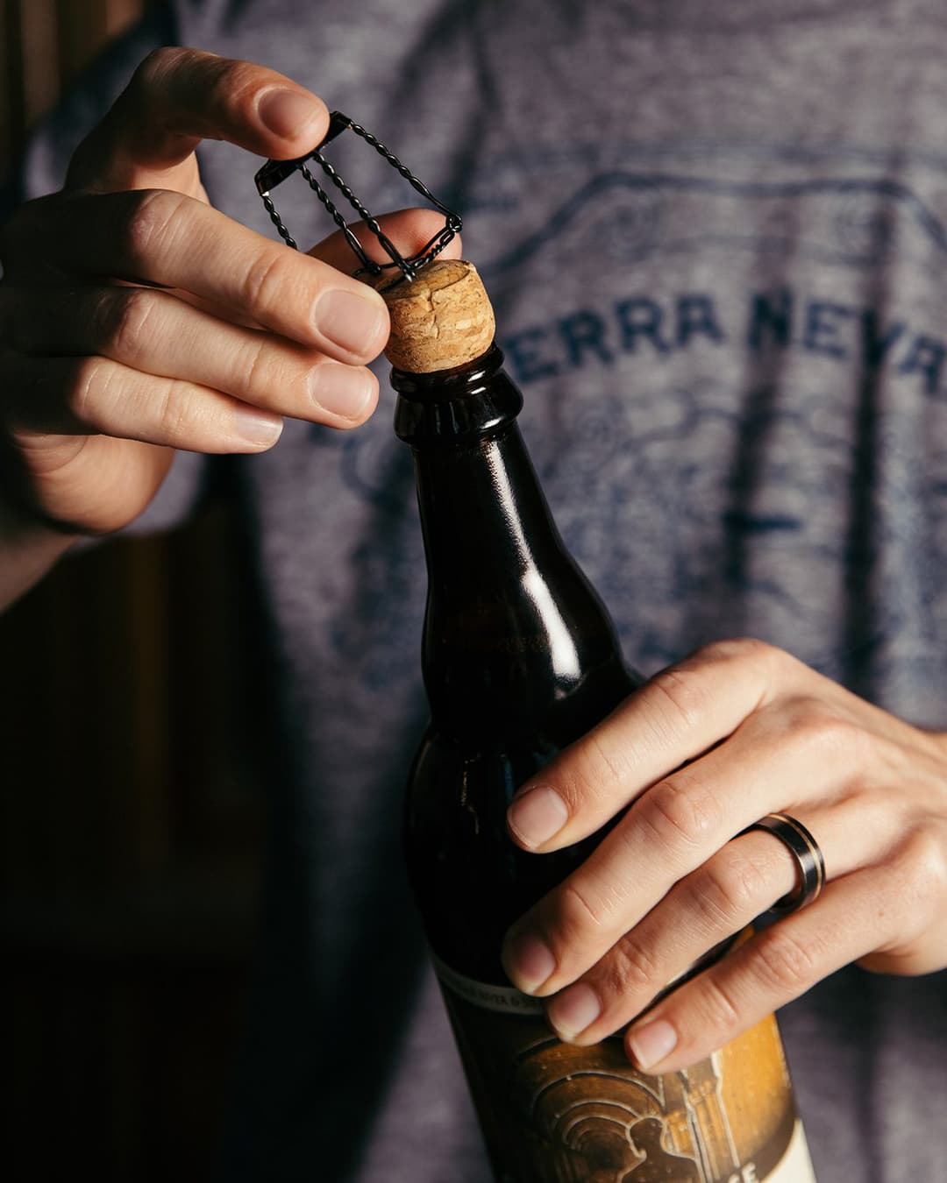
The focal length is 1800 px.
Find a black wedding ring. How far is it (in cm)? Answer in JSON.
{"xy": [801, 858], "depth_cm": 42.6}
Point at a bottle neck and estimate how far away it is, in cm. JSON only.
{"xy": [499, 570], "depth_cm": 43.8}
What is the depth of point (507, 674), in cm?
44.5
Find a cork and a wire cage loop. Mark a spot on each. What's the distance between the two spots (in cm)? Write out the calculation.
Cork: pixel (439, 318), depth ≈ 39.5 cm
Wire cage loop: pixel (329, 171), depth ≈ 38.9 cm
Gap in the image plane ≈ 3.9 cm
Depth gap = 39.5 - 38.9 = 0.6 cm
Distance = √(gap in the image plane² + depth gap²) = √(3.9² + 0.6²) = 3.9 cm
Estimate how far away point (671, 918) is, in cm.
42.1
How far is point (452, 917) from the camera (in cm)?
45.5
